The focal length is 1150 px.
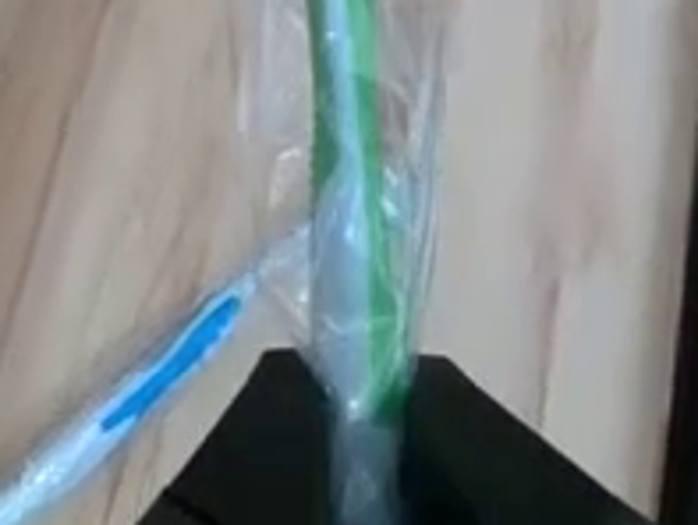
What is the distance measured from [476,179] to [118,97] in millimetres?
161

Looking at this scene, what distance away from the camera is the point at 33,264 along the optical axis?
0.279 metres

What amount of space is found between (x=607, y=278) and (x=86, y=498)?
0.267 m

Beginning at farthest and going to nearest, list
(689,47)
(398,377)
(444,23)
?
(689,47)
(444,23)
(398,377)

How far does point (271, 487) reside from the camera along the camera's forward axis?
0.252ft

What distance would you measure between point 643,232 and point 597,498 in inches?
17.63

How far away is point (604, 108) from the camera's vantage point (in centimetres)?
49.4

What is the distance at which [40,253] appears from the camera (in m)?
0.281

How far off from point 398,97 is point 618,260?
150 mm

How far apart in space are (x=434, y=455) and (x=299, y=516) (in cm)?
1.4

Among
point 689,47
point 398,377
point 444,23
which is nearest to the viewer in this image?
point 398,377

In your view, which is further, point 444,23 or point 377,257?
point 444,23

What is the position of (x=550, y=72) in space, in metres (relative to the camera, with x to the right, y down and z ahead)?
(0.080, -0.076, 0.465)

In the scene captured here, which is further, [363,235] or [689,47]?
[689,47]

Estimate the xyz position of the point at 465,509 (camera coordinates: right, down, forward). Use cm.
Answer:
(0.7, 1.6, 7.5)

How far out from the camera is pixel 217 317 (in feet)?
1.040

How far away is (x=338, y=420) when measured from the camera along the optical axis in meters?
0.093

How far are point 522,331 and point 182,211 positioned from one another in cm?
16.9

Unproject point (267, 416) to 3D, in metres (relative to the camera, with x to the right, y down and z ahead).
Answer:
(-0.006, 0.012, 0.090)

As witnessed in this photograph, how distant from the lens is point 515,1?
1.472 feet

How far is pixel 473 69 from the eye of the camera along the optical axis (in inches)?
16.68

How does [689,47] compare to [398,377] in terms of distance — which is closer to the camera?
[398,377]

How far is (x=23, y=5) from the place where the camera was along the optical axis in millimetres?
281
